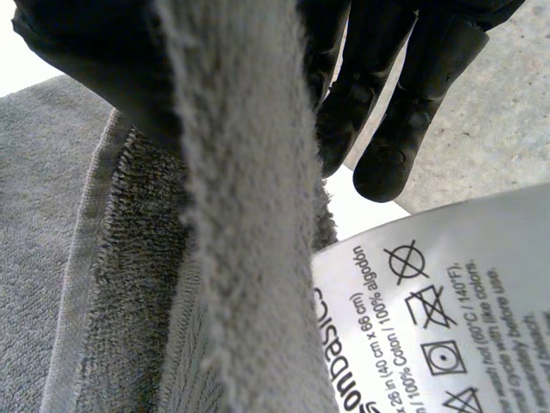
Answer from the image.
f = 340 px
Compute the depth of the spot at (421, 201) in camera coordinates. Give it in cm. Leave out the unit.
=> 61.8
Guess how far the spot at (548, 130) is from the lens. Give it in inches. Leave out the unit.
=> 19.3
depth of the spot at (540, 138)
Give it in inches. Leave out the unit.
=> 19.6
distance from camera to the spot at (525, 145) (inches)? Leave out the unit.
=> 20.1
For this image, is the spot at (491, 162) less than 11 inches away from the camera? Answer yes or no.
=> No
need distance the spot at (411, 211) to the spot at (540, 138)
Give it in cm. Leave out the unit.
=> 22.3
